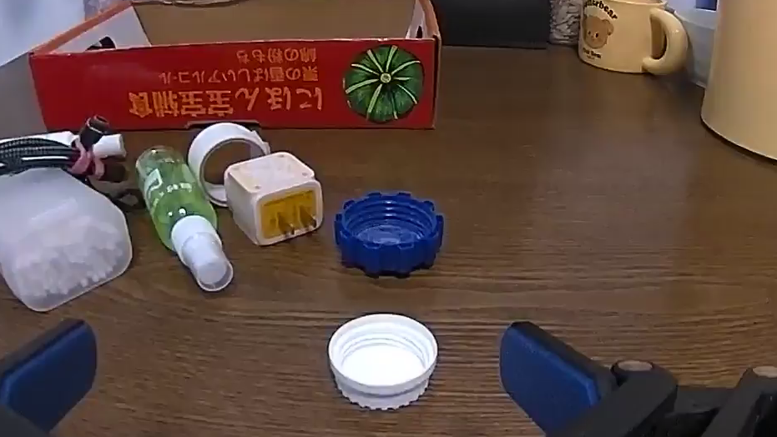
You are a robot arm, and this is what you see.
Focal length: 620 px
Question: Left or right: which way does the white cap seen at [383, 362] travel to reach the red cardboard box seen at [233, 95] in this shot?
a: left b: right
Answer: a

Question: Is the white cap seen at [383, 362] more than 3 cm in width?
a: Yes b: No
Answer: a

Question: Against the white cap seen at [383, 362], is the red cardboard box seen at [233, 95] nearer to or farther from the camera? Choose closer or farther.
a: farther b: closer
Answer: a

Question: If the white cap seen at [383, 362] is your reference, is the red cardboard box seen at [233, 95] up or down in this image?
a: down b: up
Answer: b

